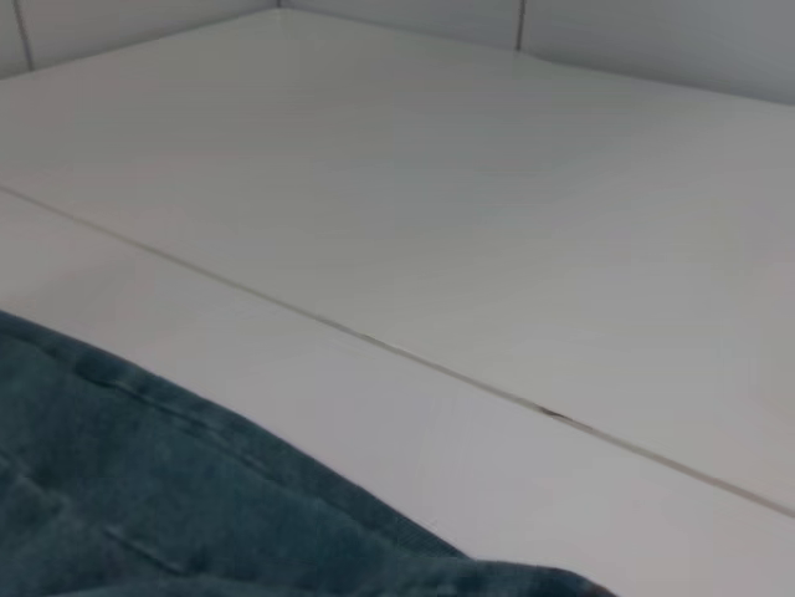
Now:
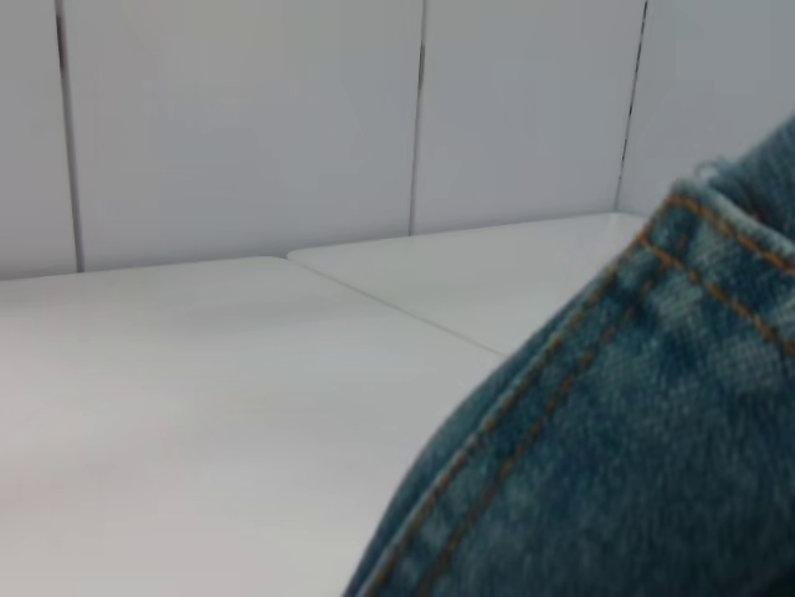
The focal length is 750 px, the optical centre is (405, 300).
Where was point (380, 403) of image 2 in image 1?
out of view
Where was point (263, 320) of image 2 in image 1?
out of view
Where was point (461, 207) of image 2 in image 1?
[78, 34]
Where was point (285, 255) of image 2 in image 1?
out of view
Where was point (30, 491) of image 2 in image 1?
out of view
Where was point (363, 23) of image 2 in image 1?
out of view
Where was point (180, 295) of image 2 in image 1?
out of view
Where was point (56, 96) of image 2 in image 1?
out of view
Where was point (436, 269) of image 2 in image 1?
[39, 121]
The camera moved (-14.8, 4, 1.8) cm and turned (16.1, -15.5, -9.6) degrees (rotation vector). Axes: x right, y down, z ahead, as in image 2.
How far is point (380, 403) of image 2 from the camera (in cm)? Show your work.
Match in image 1: out of view, so can't triangulate
Depth ≈ 44.3 cm
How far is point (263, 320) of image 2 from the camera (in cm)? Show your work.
Match in image 1: out of view, so can't triangulate
Depth ≈ 58.1 cm
